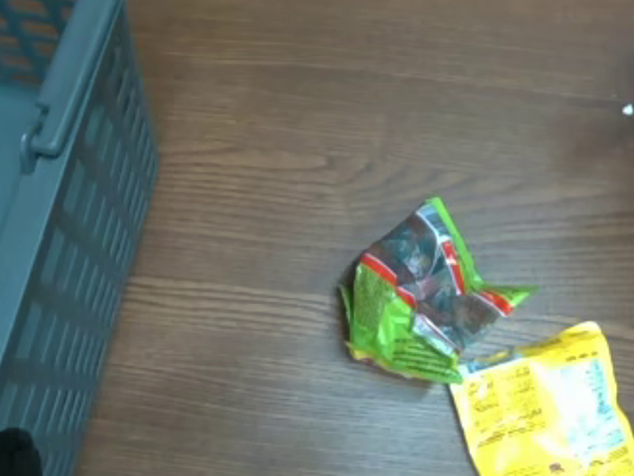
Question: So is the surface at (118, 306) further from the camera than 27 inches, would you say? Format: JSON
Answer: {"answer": false}

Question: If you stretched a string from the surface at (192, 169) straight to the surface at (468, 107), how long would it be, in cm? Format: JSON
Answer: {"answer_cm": 25.5}

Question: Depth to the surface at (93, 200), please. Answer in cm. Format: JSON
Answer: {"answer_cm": 34.9}

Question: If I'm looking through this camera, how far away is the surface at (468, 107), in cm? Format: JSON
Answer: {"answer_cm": 57.1}

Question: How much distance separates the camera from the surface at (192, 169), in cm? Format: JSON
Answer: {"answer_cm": 54.9}

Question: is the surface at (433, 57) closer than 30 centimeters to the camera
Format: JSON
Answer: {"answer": false}

